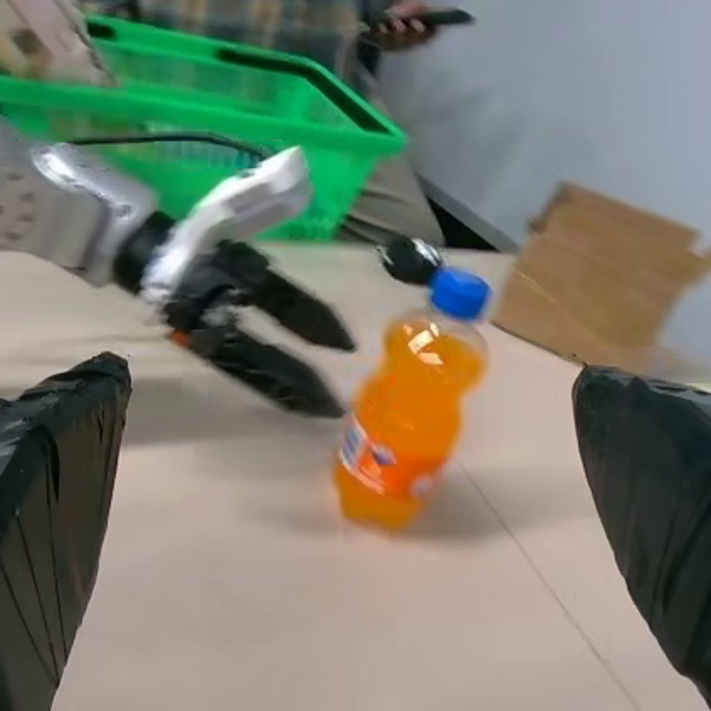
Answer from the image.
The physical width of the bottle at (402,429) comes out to 5 cm.
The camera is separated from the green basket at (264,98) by 84 cm.
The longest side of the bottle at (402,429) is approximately 15 cm.
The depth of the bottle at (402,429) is 34 cm.
